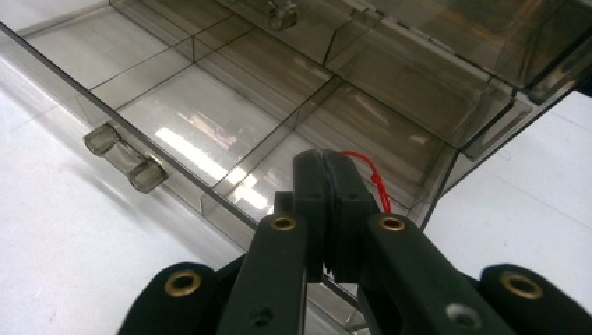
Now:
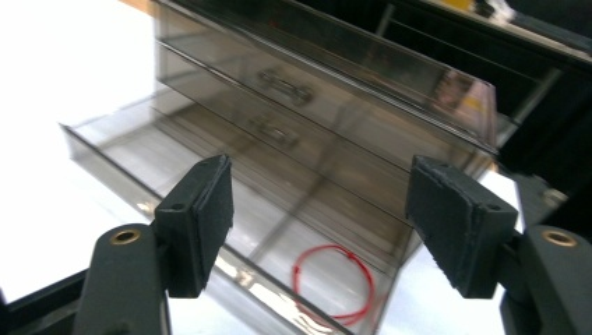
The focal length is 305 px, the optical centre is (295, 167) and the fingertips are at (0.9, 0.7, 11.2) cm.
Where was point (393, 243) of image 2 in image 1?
[423, 172]
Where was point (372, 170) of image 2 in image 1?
[409, 71]
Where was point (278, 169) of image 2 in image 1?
[277, 69]
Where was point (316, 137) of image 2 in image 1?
[322, 10]
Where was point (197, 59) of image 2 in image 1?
out of view
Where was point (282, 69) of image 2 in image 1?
out of view
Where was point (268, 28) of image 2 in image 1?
out of view
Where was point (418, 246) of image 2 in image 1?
[463, 177]
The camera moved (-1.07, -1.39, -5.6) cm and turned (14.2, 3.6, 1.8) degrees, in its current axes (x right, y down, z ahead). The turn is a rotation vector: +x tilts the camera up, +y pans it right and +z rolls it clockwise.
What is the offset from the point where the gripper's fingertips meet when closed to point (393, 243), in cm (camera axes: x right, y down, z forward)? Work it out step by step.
Match in image 1: (423, 172)
Lens distortion: small
Without the rotation = (423, 172) rotated by (-14.2, -3.6, -1.8) degrees = (406, 245)
Shift in x = 406 - 393 = 13 px
Pixels from centre = 406 - 295 = 111 px
Depth = (focal length × move right - pixels from centre × move ahead) / shift = (305 × (-1.07) - 111 × (-5.6)) / 13 = (-326.35 - (-621.6)) / 13 = 295.25 / 13 = 22.7 cm
Right of the camera = (x - centre x) × depth / focal length = (393 - 295) × 22.7 / 305 = 7.3 cm
Down from the camera = (y - centre y) × depth / focal length = (243 - 167) × 22.7 / 305 = 5.7 cm
From the fingertips = (right, down, depth) - fingertips = (7.3, 5.7, 22.7) - (0.9, 0.7, 11.2) = (6.4, 5.0, 11.5) cm
If I closed now, would that point be between the fingertips? no
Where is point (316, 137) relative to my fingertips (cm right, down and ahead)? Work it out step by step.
Match in image 1: (322, 10)
Lens distortion: small
Without the rotation = (322, 10) rotated by (-14.2, -3.6, -1.8) degrees = (298, 96)
Shift in y = 96 - 137 = -41 px
Pixels from centre = 96 - 167 = -71 px
Depth = (focal length × move down - pixels from centre × move ahead) / shift = (305 × (-1.39) - (-71) × (-5.6)) / (-41) = (-423.95 - 397.6) / (-41) = -821.55 / (-41) = 20.0 cm
Right of the camera = (x - centre x) × depth / focal length = (316 - 295) × 20.0 / 305 = 1.4 cm
Down from the camera = (y - centre y) × depth / focal length = (137 - 167) × 20.0 / 305 = -2.0 cm
From the fingertips = (right, down, depth) - fingertips = (1.4, -2.0, 20.0) - (0.9, 0.7, 11.2) = (0.5, -2.7, 8.8) cm
If I closed now, would that point be between the fingertips? no
